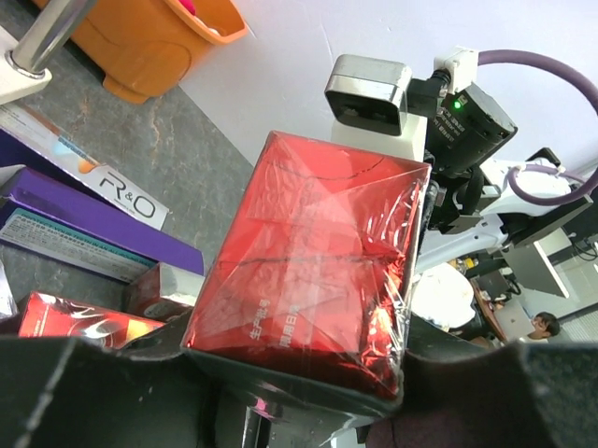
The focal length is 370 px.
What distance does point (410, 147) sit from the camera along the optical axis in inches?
8.40

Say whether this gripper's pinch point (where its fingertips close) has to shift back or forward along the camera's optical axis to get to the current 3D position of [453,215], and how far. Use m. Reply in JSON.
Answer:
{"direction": "forward", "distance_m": 0.174}

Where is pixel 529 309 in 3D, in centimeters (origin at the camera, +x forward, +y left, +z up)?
(359.1, -222.8, -83.6)

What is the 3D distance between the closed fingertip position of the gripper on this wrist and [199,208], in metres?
0.427

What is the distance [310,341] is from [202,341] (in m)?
0.019

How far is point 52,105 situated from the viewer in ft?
1.372

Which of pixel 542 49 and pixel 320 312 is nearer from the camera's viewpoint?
pixel 320 312

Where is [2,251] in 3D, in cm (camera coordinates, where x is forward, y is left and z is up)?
(29.6, 24.7, -2.2)

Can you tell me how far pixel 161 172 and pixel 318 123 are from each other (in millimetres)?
360

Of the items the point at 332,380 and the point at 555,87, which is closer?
the point at 332,380

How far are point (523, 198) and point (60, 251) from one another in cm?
46.6

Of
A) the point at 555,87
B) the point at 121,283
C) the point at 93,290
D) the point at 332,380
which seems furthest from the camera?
the point at 555,87

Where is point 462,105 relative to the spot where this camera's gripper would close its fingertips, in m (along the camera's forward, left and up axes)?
(0.096, -0.108, 0.099)

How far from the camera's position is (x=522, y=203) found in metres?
0.416

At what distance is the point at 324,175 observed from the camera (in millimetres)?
85

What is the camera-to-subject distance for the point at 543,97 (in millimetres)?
688

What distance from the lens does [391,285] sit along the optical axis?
7.1 centimetres

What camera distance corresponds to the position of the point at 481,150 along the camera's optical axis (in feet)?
0.846

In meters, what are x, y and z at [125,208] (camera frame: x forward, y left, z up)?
(0.370, 0.181, 0.017)

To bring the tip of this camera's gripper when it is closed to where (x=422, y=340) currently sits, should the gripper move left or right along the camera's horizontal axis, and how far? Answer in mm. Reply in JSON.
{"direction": "right", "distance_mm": 25}

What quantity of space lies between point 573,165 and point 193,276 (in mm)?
795

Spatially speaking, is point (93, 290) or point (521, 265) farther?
point (521, 265)

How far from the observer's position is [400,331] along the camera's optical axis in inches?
2.61

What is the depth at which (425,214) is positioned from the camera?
0.211 m

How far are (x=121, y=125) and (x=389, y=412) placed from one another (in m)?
0.540

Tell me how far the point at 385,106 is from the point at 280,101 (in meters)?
0.587

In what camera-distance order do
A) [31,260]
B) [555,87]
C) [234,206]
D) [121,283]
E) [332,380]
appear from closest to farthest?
1. [332,380]
2. [31,260]
3. [121,283]
4. [234,206]
5. [555,87]
